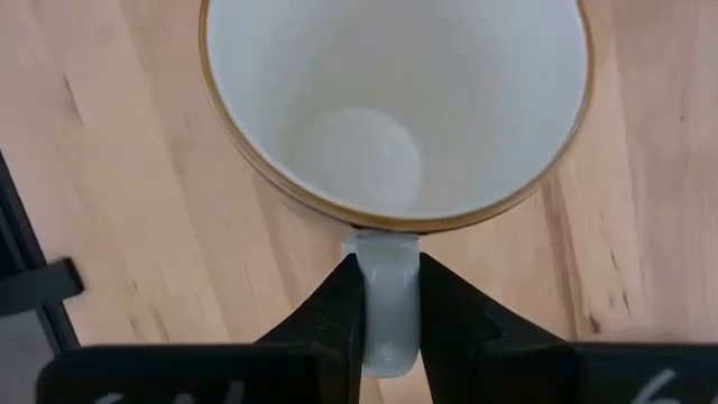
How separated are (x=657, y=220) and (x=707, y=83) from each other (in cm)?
8.7

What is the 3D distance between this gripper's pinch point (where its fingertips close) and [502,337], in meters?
0.052

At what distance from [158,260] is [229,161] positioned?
8.4 centimetres

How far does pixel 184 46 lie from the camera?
0.219 metres

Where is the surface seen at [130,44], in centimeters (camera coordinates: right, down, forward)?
(-13.7, -9.7, 21.9)

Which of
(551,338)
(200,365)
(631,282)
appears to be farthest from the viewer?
(631,282)

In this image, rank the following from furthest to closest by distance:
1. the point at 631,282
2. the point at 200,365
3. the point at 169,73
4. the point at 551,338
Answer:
the point at 631,282, the point at 169,73, the point at 551,338, the point at 200,365

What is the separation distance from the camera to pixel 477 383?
62 millimetres

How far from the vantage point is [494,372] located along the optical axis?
0.056 metres

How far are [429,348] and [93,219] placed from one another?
24.3 centimetres

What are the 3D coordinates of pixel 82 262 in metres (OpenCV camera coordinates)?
(-0.183, 0.039, 0.241)

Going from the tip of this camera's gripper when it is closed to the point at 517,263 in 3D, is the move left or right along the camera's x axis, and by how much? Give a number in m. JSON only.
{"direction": "right", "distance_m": 0.097}

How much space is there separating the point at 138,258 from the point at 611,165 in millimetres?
313

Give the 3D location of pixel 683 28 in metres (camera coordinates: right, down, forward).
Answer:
(0.195, -0.104, 0.214)

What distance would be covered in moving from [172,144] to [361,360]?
0.649ft

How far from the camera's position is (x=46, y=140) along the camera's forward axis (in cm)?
22.8

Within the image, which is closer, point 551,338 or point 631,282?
point 551,338

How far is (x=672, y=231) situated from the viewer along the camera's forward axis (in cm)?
23.6

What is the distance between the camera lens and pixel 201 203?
0.769 feet

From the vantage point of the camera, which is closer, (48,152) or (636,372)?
(636,372)

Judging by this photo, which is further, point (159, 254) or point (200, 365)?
point (159, 254)

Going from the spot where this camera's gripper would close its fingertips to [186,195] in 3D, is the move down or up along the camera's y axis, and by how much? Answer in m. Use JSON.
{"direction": "up", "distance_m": 0.024}

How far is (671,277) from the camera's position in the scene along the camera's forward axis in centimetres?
24.1

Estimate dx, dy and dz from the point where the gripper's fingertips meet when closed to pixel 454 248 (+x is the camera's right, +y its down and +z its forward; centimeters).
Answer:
(5.4, 1.1, 12.9)

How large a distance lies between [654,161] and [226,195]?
0.897 feet

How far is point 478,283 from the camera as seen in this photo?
24.3cm

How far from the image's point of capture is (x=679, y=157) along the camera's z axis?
227 millimetres
